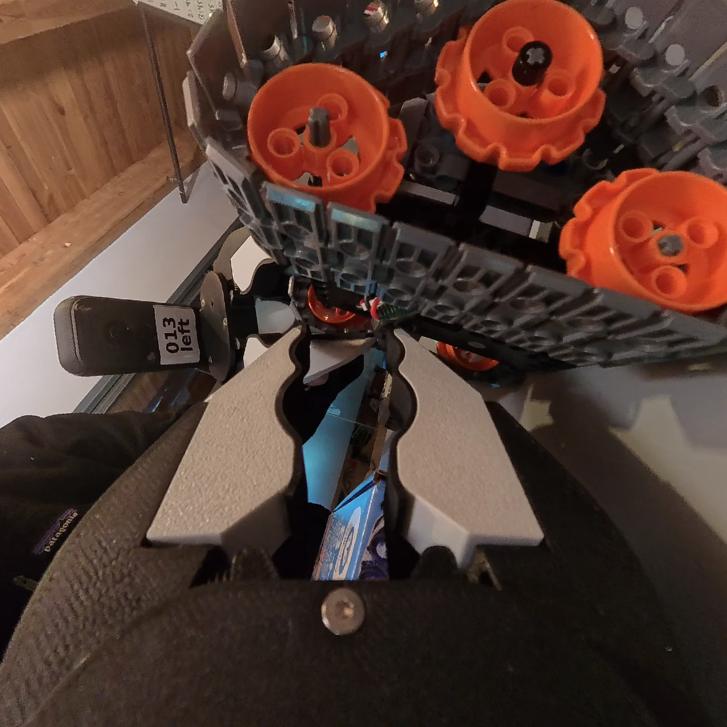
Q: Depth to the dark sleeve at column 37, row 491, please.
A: 34.4 centimeters.
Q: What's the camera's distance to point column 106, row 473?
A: 39.3 centimeters.
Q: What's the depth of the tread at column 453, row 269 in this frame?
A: 7.1 centimeters.
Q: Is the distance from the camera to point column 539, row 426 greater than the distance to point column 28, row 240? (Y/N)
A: N.
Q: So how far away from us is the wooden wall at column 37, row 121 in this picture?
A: 217.8 centimeters.
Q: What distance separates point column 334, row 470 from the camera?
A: 228.6 centimeters.
